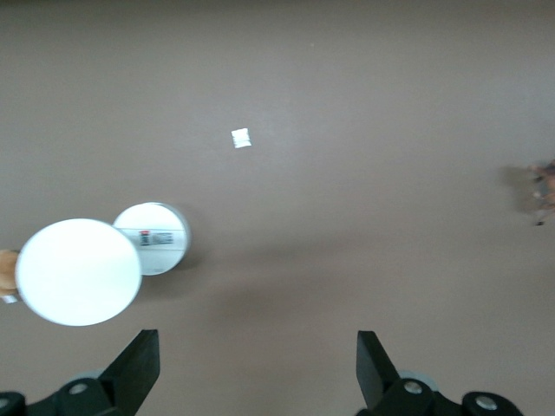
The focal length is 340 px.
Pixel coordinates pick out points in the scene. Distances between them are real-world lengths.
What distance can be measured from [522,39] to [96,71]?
0.72m

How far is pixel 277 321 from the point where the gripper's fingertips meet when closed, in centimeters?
45.3

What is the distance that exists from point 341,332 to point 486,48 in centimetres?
55.6

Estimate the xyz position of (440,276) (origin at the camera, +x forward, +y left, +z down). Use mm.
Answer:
(609, -291, 119)

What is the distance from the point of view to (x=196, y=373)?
0.60m

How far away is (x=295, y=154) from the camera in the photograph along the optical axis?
57.0cm

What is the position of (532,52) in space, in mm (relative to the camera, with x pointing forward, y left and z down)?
(578, -436, -276)

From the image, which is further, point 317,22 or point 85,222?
point 317,22

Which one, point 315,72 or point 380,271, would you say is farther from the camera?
point 380,271

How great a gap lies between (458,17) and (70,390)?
0.70m

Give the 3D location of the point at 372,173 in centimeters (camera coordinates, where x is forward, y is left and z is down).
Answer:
(58.3, -16.0, -6.6)

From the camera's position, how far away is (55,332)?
0.57m

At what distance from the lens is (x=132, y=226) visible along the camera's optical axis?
1.760 ft

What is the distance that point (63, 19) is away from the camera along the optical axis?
52.5 centimetres

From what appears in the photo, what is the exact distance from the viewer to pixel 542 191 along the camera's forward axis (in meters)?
0.60

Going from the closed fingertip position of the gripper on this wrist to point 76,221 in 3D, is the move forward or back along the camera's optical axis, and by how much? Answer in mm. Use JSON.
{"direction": "forward", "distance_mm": 179}

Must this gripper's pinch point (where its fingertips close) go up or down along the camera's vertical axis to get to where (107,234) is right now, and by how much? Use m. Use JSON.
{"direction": "up", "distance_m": 0.038}

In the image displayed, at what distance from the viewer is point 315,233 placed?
586 mm

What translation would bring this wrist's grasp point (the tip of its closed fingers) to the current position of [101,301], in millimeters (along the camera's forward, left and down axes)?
(193, 182, 34)

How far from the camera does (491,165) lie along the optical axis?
0.59 meters

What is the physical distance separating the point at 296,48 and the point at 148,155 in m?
0.30

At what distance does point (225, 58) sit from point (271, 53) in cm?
7.6

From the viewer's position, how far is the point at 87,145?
54.7cm

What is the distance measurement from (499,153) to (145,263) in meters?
0.64
